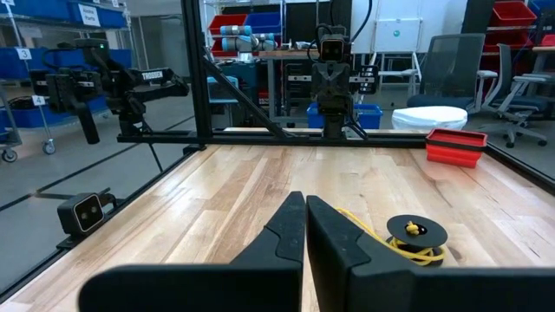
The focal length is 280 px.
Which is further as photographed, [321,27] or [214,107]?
[214,107]

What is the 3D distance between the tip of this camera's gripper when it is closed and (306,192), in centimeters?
40.5

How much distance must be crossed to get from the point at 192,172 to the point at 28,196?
2.364 meters

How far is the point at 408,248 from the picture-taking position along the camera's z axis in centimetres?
33.0

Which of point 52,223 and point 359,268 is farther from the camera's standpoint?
point 52,223

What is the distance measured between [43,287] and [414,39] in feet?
17.042

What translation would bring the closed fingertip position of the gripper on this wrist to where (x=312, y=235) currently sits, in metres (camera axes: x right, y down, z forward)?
(0.000, 0.006, -0.022)

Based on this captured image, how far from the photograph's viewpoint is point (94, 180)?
7.988 ft

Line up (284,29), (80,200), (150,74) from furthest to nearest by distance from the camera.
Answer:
1. (284,29)
2. (150,74)
3. (80,200)

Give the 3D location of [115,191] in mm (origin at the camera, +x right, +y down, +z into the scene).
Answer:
(-1306, 269, 2243)

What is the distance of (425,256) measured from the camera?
0.316 m

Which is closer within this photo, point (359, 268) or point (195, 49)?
point (359, 268)

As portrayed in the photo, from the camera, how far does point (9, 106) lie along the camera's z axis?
3100mm

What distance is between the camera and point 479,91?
2.665 m

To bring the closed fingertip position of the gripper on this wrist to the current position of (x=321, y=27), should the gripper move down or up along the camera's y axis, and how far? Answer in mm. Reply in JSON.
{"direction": "up", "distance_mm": 309}

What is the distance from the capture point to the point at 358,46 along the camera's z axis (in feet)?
15.150

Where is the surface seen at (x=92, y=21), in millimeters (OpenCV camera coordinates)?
(-2681, -1964, 4012)

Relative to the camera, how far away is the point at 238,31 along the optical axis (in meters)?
2.542

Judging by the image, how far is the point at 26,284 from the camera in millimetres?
320

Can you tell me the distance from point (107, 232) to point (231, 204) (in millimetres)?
188

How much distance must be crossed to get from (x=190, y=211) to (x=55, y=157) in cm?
341.5

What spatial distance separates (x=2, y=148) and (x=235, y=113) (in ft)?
8.070

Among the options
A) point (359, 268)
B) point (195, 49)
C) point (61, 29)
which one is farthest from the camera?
point (61, 29)

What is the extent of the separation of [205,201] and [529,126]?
4331 mm

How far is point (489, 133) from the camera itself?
3.226 m

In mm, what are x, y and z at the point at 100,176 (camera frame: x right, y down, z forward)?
(-1617, 171, 2533)

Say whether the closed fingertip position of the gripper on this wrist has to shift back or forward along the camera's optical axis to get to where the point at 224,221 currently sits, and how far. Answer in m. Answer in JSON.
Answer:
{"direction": "forward", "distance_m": 0.323}
